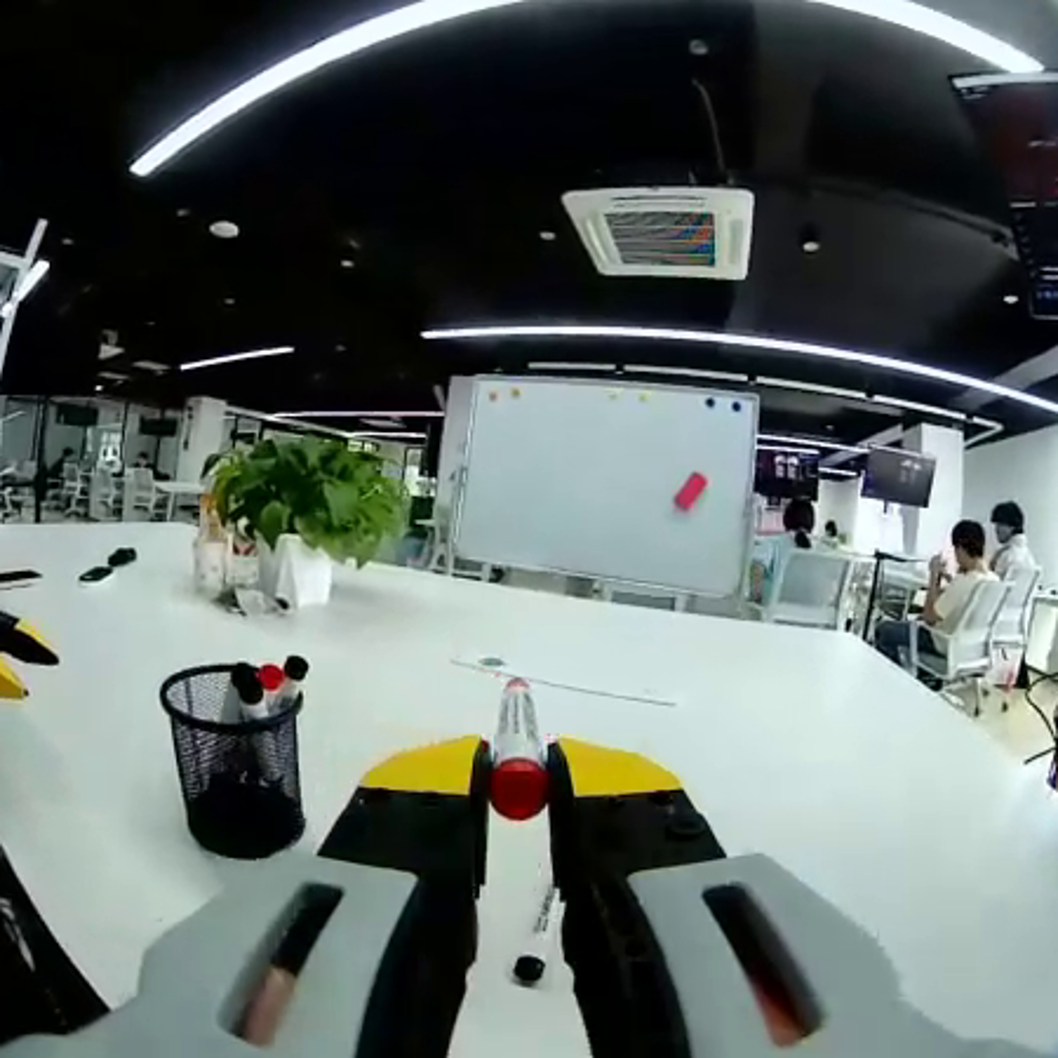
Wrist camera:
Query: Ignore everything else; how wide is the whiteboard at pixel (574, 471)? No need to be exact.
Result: 58 centimeters
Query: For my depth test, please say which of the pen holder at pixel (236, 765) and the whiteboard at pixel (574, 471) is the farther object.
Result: the whiteboard
